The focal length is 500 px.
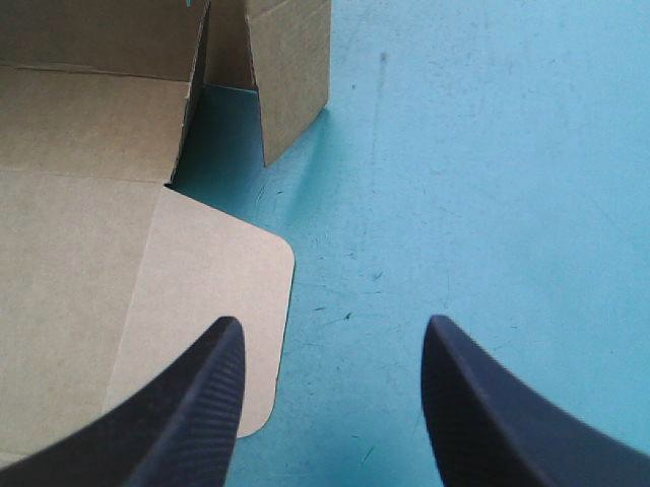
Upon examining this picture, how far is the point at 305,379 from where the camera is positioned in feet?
0.99

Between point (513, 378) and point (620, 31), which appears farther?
point (620, 31)

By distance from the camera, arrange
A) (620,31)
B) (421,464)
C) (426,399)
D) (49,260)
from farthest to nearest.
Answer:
(620,31), (49,260), (421,464), (426,399)

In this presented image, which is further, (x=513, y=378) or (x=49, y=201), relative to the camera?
(x=49, y=201)

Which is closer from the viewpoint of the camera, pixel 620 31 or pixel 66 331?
pixel 66 331

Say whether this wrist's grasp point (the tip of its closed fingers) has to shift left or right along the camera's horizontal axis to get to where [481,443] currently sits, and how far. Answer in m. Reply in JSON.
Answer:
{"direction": "right", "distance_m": 0.024}

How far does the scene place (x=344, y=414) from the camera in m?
0.29

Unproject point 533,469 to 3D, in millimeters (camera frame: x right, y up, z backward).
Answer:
(26, -31, -63)

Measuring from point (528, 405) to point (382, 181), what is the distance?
0.28 meters

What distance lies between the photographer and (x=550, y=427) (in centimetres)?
7.4

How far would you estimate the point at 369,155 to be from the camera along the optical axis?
0.37 m

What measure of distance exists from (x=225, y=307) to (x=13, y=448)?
14.1 cm

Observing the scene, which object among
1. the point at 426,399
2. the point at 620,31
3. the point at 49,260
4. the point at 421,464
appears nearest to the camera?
the point at 426,399

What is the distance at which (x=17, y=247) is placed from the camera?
341 millimetres

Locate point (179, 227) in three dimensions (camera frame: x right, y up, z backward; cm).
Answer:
(-10.0, -0.5, -34.7)

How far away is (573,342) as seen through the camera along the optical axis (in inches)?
12.10

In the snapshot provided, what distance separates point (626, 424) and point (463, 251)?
133mm

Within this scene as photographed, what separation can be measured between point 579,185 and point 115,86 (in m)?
0.35

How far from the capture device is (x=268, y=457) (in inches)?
11.28

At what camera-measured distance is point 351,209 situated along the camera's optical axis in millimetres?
350

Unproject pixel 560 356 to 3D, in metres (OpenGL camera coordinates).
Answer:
(0.142, -0.082, -0.304)

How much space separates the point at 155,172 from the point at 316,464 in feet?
0.72

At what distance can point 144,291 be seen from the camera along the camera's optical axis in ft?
1.08

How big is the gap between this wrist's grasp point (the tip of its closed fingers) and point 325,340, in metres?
0.20

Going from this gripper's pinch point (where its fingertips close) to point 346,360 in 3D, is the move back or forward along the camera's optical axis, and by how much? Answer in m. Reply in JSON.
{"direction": "forward", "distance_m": 0.185}

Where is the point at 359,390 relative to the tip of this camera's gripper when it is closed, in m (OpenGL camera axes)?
(0.019, -0.069, -0.178)

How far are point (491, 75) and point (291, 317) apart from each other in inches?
9.50
